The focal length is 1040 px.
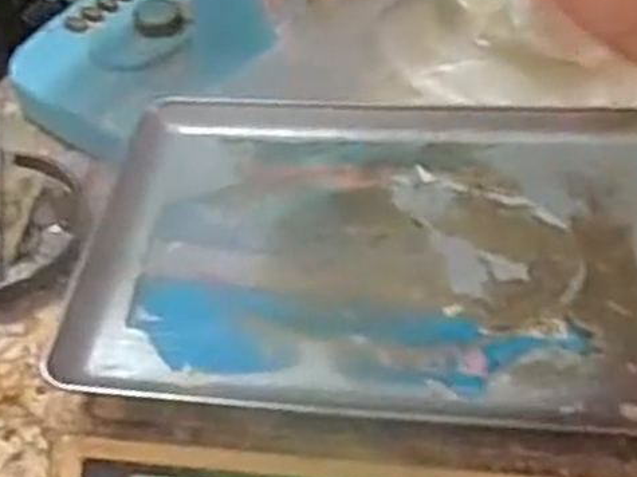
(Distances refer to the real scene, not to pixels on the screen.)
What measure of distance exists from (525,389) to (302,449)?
115 millimetres

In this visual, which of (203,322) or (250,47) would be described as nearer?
(203,322)

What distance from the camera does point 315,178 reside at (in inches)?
24.97

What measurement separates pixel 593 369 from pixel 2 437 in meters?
0.368

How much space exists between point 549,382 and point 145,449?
207mm

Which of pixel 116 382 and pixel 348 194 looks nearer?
pixel 116 382

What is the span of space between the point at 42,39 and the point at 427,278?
18.35 inches

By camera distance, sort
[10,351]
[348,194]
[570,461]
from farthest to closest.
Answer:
[10,351] → [348,194] → [570,461]

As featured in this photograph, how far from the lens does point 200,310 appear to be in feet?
1.856

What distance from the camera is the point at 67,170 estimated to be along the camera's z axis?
0.804m

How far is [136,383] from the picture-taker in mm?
529

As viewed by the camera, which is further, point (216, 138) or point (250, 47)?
point (250, 47)

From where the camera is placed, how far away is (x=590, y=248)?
1.881 feet

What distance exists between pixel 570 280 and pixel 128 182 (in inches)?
10.57

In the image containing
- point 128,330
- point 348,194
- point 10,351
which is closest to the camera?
point 128,330

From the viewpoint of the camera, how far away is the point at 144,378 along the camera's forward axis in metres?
0.532

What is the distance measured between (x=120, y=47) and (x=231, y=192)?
279mm

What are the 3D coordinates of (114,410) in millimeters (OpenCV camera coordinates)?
(-107, 91, 544)

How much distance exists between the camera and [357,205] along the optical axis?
616 millimetres

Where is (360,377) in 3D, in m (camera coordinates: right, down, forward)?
(0.021, 0.070, 0.527)

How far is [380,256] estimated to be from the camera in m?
0.584

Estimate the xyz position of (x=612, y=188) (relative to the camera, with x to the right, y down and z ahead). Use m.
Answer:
(0.169, -0.029, 0.604)

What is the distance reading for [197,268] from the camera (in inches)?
23.18
